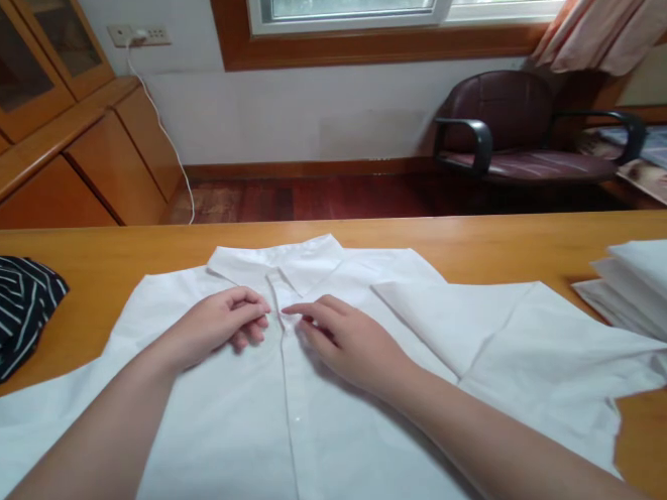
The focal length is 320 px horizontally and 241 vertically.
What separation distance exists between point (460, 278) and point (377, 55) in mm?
1405

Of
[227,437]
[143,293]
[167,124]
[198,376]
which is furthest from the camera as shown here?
[167,124]

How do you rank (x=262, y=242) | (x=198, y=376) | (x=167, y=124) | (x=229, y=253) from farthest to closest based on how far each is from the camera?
(x=167, y=124), (x=262, y=242), (x=229, y=253), (x=198, y=376)

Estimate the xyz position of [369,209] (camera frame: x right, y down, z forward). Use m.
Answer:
(0.185, -0.291, 1.755)

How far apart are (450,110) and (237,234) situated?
135.6 cm

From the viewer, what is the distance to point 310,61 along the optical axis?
4.211 feet

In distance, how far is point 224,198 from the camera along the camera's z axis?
1.629 meters

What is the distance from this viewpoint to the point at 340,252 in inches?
18.38

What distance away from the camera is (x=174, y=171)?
4.741ft

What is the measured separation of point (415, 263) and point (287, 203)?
1274 mm

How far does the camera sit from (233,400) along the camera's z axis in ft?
1.048

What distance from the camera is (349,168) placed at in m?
1.754

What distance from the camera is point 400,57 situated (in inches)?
52.46

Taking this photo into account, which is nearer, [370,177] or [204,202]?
[204,202]

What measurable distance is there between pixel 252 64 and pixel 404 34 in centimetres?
62.1

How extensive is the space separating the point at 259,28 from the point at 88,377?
1.542m

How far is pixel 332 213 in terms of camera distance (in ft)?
5.439

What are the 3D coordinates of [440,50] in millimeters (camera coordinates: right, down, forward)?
(433, -1091, 1332)

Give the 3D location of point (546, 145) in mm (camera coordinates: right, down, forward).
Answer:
(961, -643, 1617)

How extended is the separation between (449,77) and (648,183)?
90.4cm

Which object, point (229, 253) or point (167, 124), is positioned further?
point (167, 124)

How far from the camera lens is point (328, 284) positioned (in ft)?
1.417
